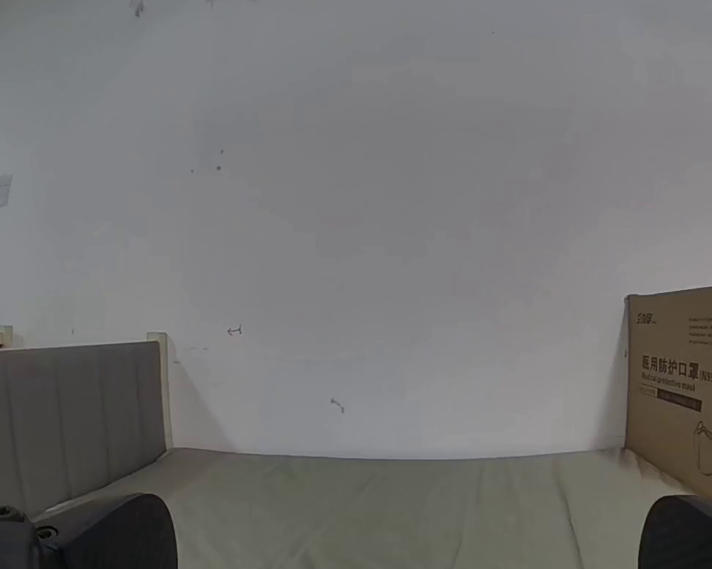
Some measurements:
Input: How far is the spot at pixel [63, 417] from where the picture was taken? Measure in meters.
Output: ~0.801m
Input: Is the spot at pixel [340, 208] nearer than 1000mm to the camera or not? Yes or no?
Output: no
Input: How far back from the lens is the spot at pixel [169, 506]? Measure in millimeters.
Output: ~808mm
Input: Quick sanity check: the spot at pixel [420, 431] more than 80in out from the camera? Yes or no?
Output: no
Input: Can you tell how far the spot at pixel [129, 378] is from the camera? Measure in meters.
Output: ~1.092m
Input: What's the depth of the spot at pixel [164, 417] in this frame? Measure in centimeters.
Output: ~126.2cm
